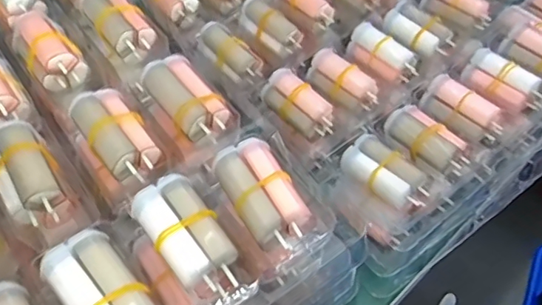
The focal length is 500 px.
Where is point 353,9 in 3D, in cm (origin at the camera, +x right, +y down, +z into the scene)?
(8.5, -14.7, 52.2)

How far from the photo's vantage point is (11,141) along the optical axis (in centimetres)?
30.9

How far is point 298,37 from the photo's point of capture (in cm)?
47.4

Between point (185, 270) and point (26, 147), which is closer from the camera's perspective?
point (185, 270)

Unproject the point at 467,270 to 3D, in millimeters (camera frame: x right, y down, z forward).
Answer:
(508, 304, 1246)

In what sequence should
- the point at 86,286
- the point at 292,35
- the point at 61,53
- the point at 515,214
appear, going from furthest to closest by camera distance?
the point at 515,214, the point at 292,35, the point at 61,53, the point at 86,286

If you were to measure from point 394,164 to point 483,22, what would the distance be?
0.211m

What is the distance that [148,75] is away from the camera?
0.344 m

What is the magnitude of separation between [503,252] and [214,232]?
3.719 feet

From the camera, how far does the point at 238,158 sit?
0.970 ft

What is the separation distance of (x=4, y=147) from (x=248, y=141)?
0.148m

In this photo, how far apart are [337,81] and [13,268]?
0.933 feet

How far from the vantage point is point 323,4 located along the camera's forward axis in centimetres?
48.9

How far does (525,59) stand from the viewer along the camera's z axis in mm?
457

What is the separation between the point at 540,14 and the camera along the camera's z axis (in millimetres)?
552

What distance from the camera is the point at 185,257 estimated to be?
0.260 metres

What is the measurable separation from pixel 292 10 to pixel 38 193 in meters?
0.317

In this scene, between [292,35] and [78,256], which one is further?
[292,35]

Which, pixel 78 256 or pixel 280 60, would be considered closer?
pixel 78 256

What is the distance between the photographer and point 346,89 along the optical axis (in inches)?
16.91

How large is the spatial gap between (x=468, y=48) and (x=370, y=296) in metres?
0.277

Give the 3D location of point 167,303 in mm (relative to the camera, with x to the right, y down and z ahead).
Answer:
(-62, 90, 291)

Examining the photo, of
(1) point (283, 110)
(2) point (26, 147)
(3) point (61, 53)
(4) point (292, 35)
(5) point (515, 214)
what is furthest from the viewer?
(5) point (515, 214)
